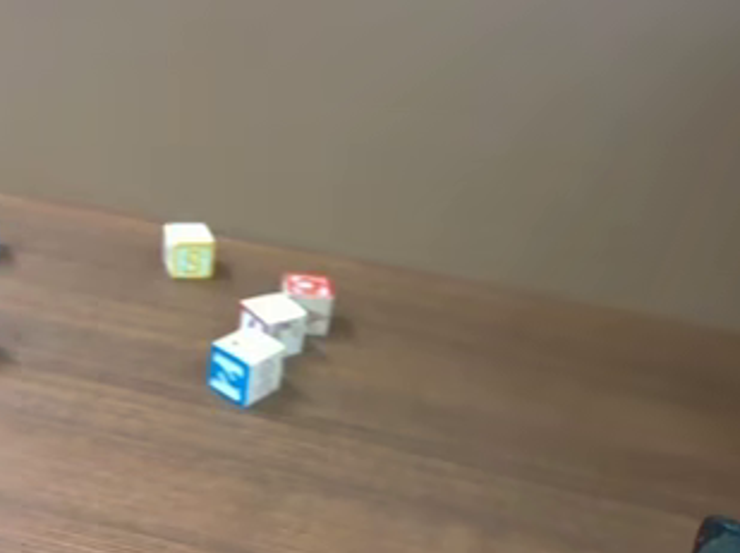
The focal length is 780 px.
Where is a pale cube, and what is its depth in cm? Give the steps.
Location: (243, 353)
Edges: (242, 405), (249, 331)
Size in pixels = sqrt((249 - 242)^2 + (405 - 331)^2) = 74 px
Actual size ≈ 4.2 cm
Depth = focal length * actual size / size in pixels = 780 * 4.2 / 74 = 44.3 cm
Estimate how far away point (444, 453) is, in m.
0.428
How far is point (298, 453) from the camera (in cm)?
40.8
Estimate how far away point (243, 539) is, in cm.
34.7
